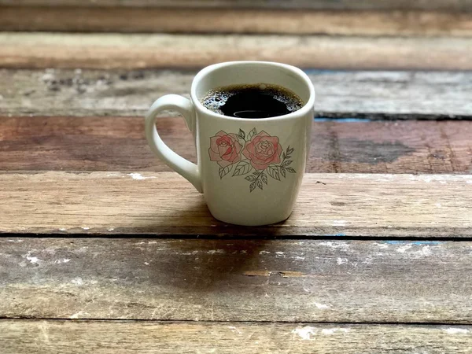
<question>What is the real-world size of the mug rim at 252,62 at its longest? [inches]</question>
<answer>approximately 3.5 inches</answer>
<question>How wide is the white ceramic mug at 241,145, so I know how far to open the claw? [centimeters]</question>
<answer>approximately 10.1 centimeters</answer>
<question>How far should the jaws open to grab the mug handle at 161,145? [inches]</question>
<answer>approximately 1.4 inches</answer>
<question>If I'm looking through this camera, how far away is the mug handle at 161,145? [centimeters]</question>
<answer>approximately 65.3 centimeters</answer>
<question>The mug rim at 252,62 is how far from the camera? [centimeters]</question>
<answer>approximately 66.3 centimeters</answer>
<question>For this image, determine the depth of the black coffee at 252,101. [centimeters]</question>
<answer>approximately 65.7 centimeters</answer>
